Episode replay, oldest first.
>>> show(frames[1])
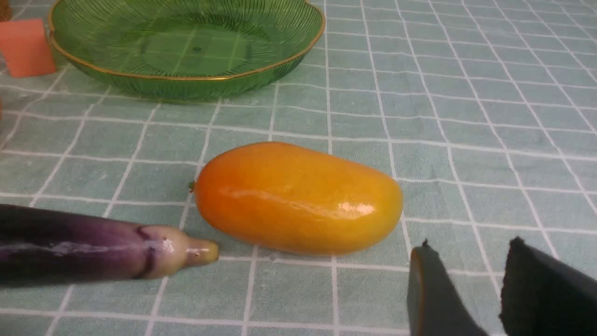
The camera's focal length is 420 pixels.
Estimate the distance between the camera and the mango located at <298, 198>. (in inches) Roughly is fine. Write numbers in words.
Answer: Eight inches.
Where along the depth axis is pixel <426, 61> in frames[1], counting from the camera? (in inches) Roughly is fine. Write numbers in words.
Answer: Seventeen inches.
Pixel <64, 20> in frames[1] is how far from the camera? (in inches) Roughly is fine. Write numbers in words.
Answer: Fifteen inches.
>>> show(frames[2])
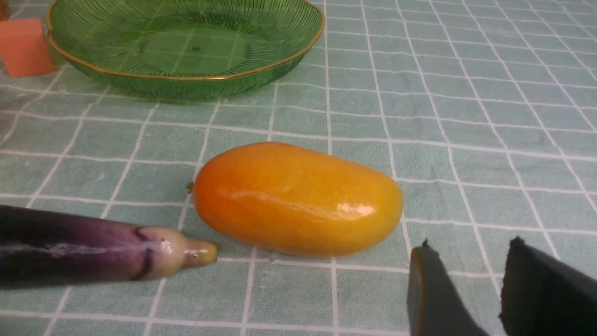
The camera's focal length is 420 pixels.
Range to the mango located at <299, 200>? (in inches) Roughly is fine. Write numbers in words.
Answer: Eight inches.
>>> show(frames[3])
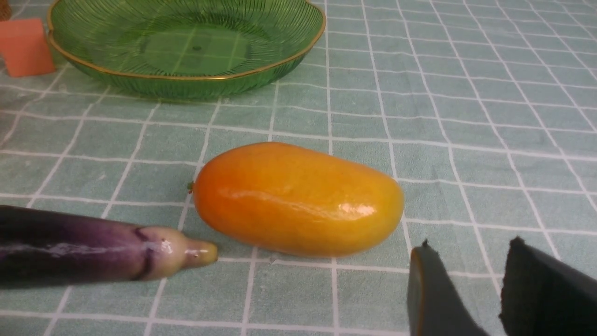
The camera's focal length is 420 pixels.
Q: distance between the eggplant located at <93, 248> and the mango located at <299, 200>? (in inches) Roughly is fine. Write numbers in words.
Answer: Four inches.
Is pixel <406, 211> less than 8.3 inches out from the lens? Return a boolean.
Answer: False
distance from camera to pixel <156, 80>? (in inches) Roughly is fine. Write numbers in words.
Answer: Twelve inches.
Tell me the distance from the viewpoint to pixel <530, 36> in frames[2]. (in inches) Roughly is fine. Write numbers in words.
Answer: Twenty inches.
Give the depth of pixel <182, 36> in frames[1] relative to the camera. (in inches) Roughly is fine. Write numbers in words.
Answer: Eighteen inches.
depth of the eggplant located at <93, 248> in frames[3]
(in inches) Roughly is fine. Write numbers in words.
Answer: Eight inches.
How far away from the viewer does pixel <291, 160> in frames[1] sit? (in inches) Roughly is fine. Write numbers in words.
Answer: Nine inches.
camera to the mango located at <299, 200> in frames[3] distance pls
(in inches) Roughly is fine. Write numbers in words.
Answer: Eight inches.
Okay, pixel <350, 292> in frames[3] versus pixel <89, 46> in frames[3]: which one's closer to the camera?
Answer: Pixel <350, 292> in frames[3].
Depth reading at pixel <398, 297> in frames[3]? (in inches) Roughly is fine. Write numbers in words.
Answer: Nine inches.
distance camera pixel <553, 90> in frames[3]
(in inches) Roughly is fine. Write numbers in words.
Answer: Sixteen inches.
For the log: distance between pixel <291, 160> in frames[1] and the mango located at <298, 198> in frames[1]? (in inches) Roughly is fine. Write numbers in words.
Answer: One inch.
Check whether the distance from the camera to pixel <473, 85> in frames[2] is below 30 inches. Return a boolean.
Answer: True
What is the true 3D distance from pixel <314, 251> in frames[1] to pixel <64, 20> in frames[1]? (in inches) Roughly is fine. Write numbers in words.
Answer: Thirteen inches.
